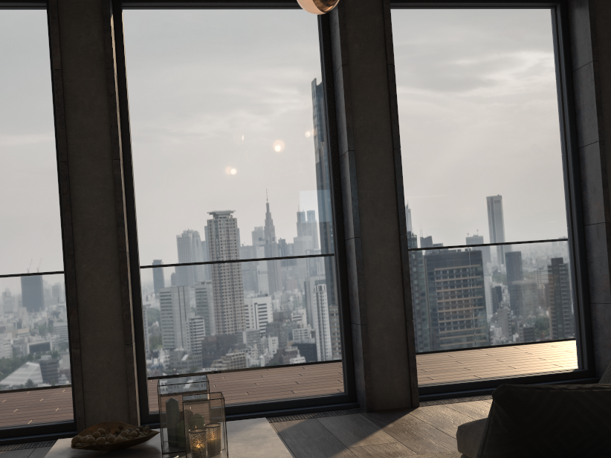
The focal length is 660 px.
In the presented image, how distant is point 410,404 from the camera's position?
4538 mm

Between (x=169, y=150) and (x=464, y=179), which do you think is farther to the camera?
(x=464, y=179)

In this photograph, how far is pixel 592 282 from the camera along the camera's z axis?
5.09 meters

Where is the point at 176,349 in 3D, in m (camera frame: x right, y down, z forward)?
(-0.90, 0.84, 4.52)

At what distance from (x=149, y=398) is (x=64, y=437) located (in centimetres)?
60

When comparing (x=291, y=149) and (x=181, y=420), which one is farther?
(x=291, y=149)

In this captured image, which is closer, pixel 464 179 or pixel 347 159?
pixel 347 159

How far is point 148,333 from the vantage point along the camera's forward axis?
4.50 m

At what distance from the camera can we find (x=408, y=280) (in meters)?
4.58

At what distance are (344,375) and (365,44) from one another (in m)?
2.36

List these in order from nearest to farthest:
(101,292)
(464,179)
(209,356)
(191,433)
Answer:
(191,433) → (101,292) → (209,356) → (464,179)

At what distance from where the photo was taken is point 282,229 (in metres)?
4.75

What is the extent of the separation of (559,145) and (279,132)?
220 cm

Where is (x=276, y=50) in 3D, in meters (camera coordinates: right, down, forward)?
(-0.22, -1.29, 4.85)

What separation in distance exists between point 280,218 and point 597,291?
8.11 ft

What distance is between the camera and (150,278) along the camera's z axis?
4.53m

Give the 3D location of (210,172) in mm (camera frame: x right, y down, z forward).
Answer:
(-675, -402, 4681)

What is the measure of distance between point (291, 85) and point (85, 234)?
1820 mm

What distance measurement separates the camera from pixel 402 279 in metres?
4.60

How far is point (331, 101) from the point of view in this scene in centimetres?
486

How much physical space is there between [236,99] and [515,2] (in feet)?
7.54

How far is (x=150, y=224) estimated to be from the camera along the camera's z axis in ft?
15.0

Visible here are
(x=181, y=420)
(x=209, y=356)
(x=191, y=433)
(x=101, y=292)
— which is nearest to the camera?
(x=191, y=433)
